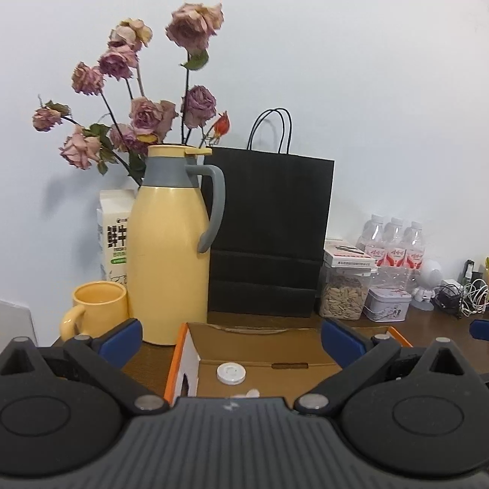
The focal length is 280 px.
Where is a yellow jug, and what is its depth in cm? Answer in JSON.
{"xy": [172, 233], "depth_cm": 39.0}
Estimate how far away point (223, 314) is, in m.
0.562
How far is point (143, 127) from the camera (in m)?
0.395
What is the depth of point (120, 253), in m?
0.483
